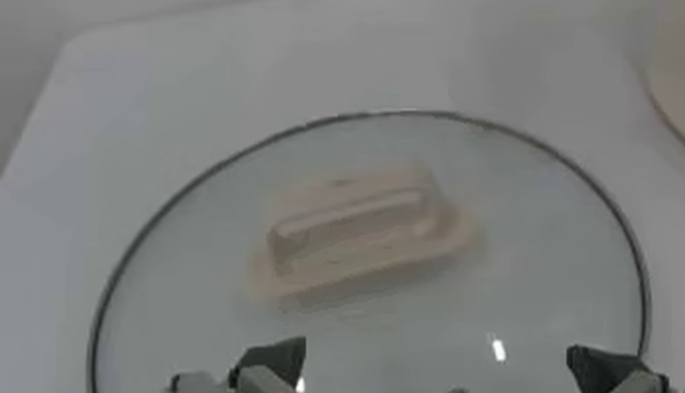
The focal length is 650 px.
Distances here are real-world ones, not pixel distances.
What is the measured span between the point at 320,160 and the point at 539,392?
19.9cm

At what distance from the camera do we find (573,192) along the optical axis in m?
0.358

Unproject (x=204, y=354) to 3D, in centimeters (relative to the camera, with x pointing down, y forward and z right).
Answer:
(7.7, 32.6, -6.7)

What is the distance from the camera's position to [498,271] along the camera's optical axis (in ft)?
1.078

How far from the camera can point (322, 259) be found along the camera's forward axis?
31.7cm

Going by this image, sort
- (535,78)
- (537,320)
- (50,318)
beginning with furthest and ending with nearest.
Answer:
(535,78)
(50,318)
(537,320)

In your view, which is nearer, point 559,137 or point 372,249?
point 372,249

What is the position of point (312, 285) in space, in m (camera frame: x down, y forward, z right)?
(0.042, 0.313, -0.013)

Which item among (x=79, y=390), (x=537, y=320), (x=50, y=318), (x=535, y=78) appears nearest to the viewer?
(x=537, y=320)

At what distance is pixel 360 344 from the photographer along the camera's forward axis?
12.36 inches

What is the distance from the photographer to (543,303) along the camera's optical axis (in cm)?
31.0

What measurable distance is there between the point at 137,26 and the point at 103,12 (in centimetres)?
3.4

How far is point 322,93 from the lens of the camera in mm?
480

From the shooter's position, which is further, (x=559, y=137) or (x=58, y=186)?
(x=58, y=186)

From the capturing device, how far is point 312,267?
316 mm

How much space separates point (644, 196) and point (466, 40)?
7.96 inches

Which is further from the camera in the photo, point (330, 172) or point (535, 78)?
point (535, 78)

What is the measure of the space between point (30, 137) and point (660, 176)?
44.5cm

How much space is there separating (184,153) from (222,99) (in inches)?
2.41

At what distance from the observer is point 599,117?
407mm

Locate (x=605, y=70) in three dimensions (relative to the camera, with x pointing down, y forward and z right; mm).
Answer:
(-89, 441, 185)

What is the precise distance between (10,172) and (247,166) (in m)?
0.185

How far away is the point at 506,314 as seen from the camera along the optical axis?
310mm
